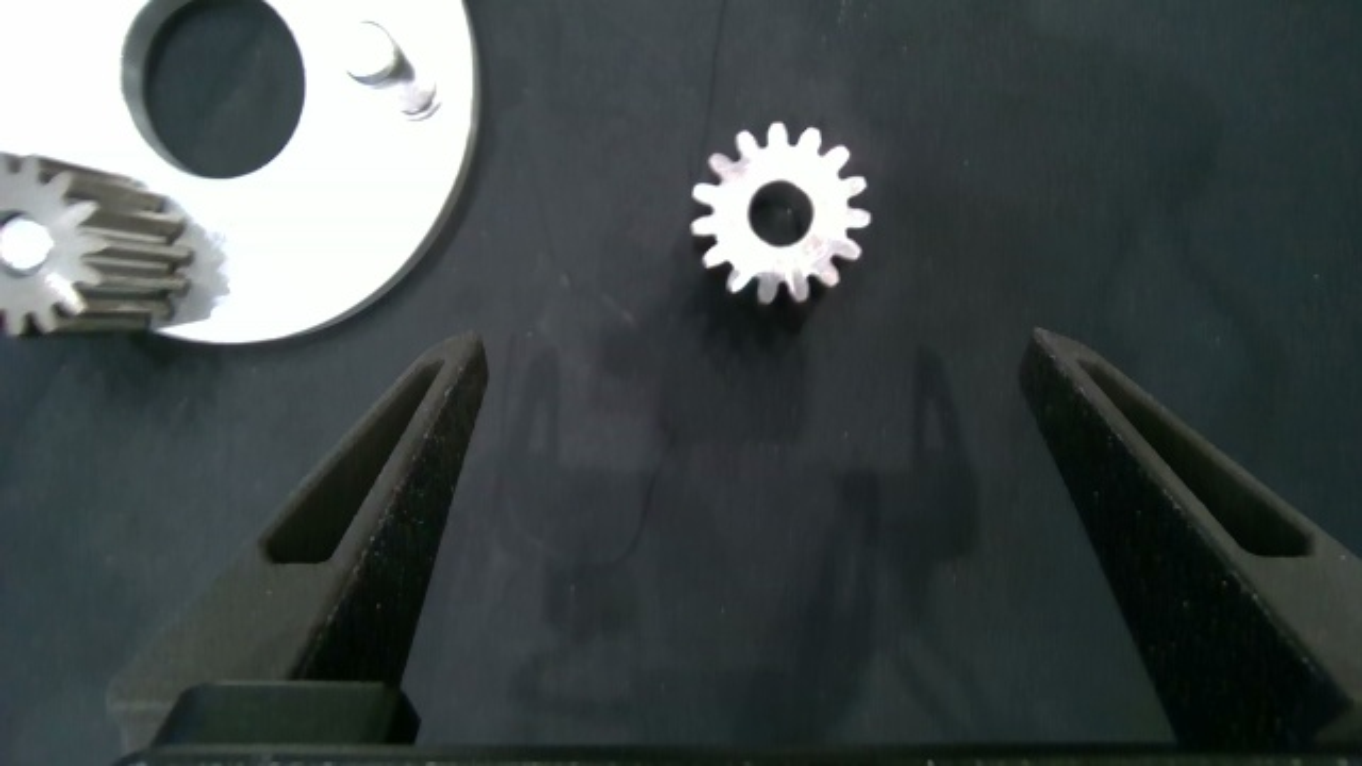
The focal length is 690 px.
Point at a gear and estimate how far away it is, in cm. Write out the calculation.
Location: (777, 162)
Edges: (774, 124), (785, 283)
Apparent size = sqrt((785 - 774)^2 + (283 - 124)^2) = 159 px
Actual size: about 3.7 cm
Depth = focal length * actual size / apparent size = 690 * 3.7 / 159 = 16.1 cm
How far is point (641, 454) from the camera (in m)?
0.194
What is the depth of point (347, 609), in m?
0.073
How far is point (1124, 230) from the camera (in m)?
0.184
